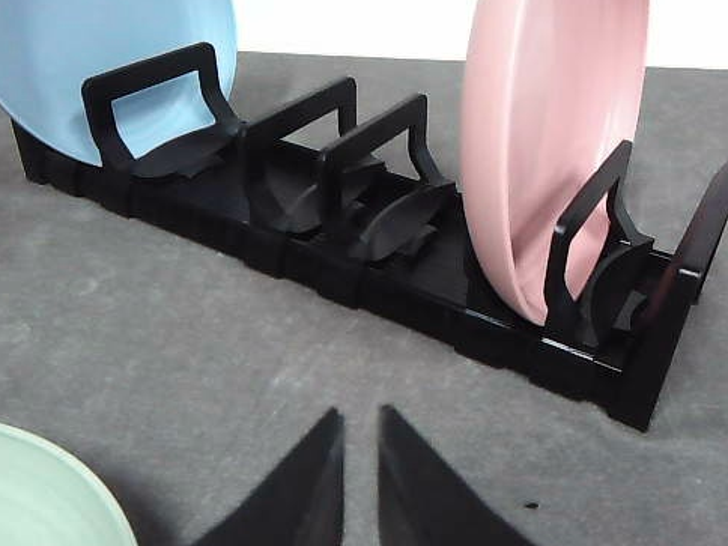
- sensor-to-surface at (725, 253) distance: 15.8 in
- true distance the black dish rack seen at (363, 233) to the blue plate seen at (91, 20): 9.1 in
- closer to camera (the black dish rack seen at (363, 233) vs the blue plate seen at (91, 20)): the black dish rack
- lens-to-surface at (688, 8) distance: 25.3 in
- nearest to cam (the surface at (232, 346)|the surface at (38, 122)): the surface at (232, 346)
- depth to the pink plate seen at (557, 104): 13.6 in
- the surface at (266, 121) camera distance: 13.7 in
